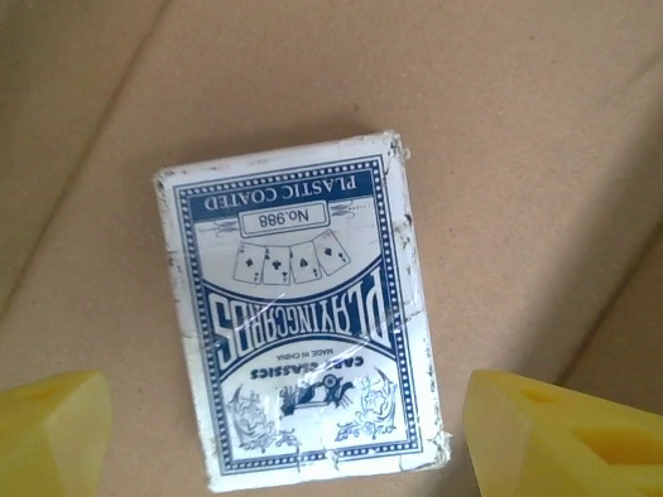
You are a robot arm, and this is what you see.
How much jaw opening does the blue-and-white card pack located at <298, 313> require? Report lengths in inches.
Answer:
It's about 2.5 in across.
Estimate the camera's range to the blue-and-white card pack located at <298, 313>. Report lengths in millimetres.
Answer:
129 mm, roughly.
